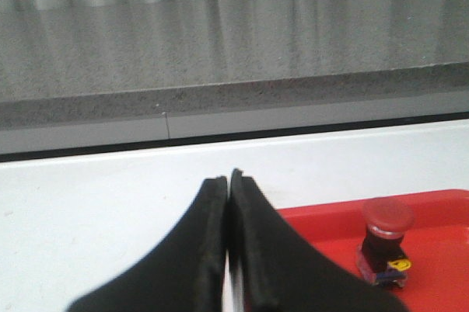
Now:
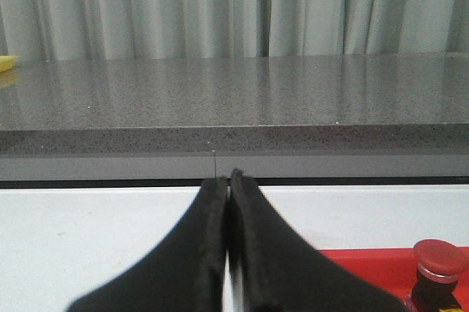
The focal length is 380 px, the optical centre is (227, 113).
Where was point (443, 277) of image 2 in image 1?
[391, 234]
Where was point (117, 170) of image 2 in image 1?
[61, 140]
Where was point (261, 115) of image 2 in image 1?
[211, 71]
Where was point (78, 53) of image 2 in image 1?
[4, 5]
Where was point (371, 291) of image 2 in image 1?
on the gripper
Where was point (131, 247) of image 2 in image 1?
[84, 223]
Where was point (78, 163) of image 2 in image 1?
[16, 137]
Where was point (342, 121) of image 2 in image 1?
[293, 73]
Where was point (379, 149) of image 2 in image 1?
[329, 98]
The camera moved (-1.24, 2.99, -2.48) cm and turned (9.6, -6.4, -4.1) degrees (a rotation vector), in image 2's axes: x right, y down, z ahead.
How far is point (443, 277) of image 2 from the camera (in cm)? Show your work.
In image 1: (391, 234)
Lens distortion: small
Without the rotation = (391, 234) rotated by (-9.6, 6.4, 4.1) degrees = (447, 334)
Disparity in y = 334 - 277 = 57 px
Pixels from centre = 334 - 113 = 221 px
Depth = (focal length * move down - pixels from centre * move ahead) / disparity = (380 * 2.99 - 221 * (-2.48)) / 57 = (1136.2 - (-548.08)) / 57 = 1684.28 / 57 = 29.5 cm
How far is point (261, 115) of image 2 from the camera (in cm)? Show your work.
In image 1: (211, 71)
Lens distortion: small
Without the rotation = (211, 71) rotated by (-9.6, 6.4, 4.1) degrees = (254, 135)
Disparity in y = 135 - 115 = 20 px
Pixels from centre = 135 - 113 = 22 px
Depth = (focal length * move down - pixels from centre * move ahead) / disparity = (380 * 2.99 - 22 * (-2.48)) / 20 = (1136.2 - (-54.56)) / 20 = 1190.76 / 20 = 59.5 cm
